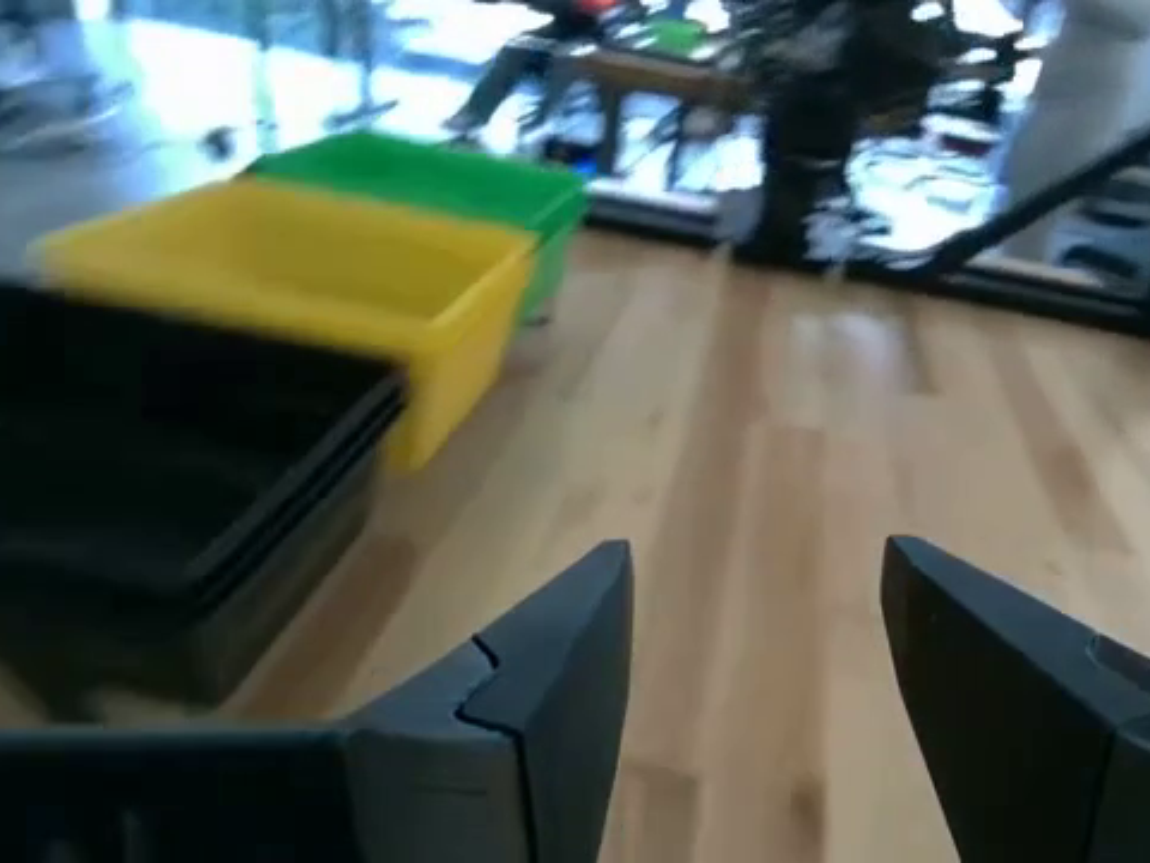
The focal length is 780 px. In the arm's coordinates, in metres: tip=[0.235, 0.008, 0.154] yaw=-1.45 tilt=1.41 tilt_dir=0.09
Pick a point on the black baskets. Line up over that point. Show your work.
Black baskets: pixel (128, 480)
Spot straight below the gripper: below the picture
Gap right in the picture ≈ -0.197 m
Gap up in the picture ≈ 0.152 m
Picture right, in the arm's axes = (cos(yaw), sin(yaw)) = (cos(-1.45), sin(-1.45)) = (0.121, -0.993)
Picture up, in the arm's axes = (-sin(yaw), cos(yaw)) = (0.993, 0.121)
Move = gap right × picture right + gap up × picture up = -0.197 × (0.121, -0.993) + 0.152 × (0.993, 0.121) = (0.127, 0.214) m
Target = tip + move = (0.235, 0.008) + (0.127, 0.214) = (0.362, 0.222) m
Distance to move = √(0.127² + 0.214²) = 0.249 m
Lined up before moving (within 0.02 m)? 0.249 ≥ 0.02, so no
